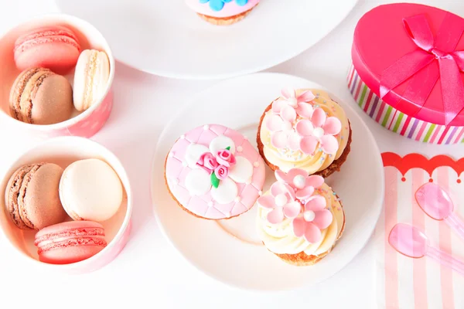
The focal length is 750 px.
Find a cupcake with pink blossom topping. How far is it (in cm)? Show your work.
Position in the image: (300, 218)
Edge pixels: (291, 169), (308, 264)
Apparent span = sqrt((308 - 291)**2 + (264 - 169)**2) = 97 px
Real span ~ 6.6 cm
Depth = focal length * real span / apparent span = 750 * 6.6 / 97 = 51.0 cm
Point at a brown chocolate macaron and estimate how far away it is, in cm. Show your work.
Position in the image: (35, 196)
Edge pixels: (31, 228), (39, 163)
Apparent span = sqrt((39 - 31)**2 + (228 - 163)**2) = 65 px
Real span ~ 4.6 cm
Depth = focal length * real span / apparent span = 750 * 4.6 / 65 = 53.1 cm
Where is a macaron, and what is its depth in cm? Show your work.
Position in the image: (69, 242)
Edge pixels: (37, 247), (104, 235)
Apparent span = sqrt((104 - 37)**2 + (247 - 235)**2) = 68 px
Real span ~ 4.7 cm
Depth = focal length * real span / apparent span = 750 * 4.7 / 68 = 51.8 cm
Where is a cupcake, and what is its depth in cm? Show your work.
Position in the image: (214, 172)
Edge pixels: (168, 155), (261, 191)
Apparent span = sqrt((261 - 168)**2 + (191 - 155)**2) = 100 px
Real span ~ 7.2 cm
Depth = focal length * real span / apparent span = 750 * 7.2 / 100 = 54.0 cm
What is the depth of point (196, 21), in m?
0.638
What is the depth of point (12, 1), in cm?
65.6
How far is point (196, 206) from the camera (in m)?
0.539
